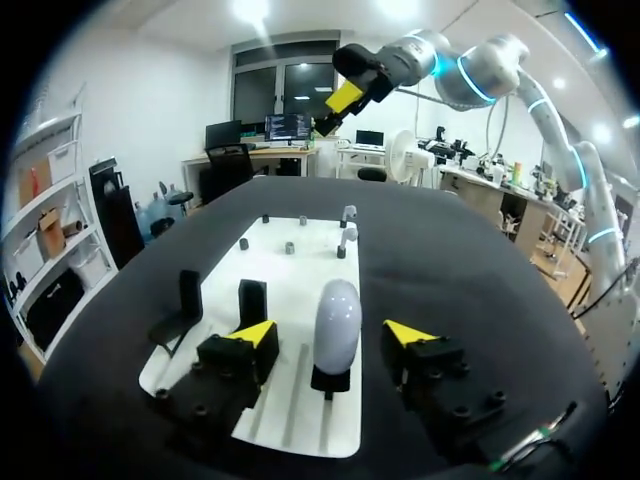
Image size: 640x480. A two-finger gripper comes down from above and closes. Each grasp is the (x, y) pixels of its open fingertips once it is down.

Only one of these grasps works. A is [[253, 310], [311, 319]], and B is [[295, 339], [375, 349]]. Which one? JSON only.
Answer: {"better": "B", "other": "finger_hits_object"}

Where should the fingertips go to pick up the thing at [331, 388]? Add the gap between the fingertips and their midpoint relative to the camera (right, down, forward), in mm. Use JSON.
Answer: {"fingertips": [[294, 341], [375, 347]], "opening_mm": 46, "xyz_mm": [4, 56, 108]}

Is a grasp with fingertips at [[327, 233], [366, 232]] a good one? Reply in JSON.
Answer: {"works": false, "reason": "misses"}

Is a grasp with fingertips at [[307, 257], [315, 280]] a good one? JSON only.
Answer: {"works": false, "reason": "misses"}

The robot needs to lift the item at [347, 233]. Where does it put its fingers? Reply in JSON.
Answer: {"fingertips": [[323, 252], [369, 249]]}

